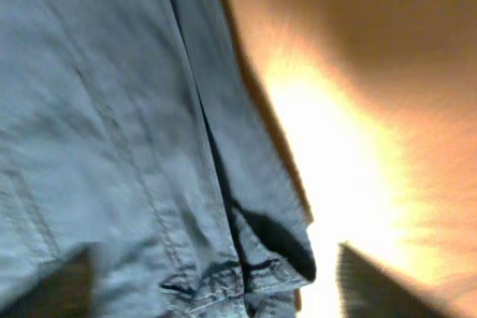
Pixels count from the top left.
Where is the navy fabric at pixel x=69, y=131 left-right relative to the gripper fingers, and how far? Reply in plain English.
The left/right displacement of the navy fabric relative to the tool tip is 6.5 centimetres to the left.

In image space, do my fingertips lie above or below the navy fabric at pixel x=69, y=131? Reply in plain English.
In the picture, the fingertips are below the navy fabric at pixel x=69, y=131.

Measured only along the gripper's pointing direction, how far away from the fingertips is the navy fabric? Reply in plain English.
The along-axis distance from the fingertips to the navy fabric works out to 7.2 centimetres.

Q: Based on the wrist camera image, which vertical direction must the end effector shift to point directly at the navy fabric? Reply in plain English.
Per the wrist feed, pointing the jaws at the navy fabric needs a move up.

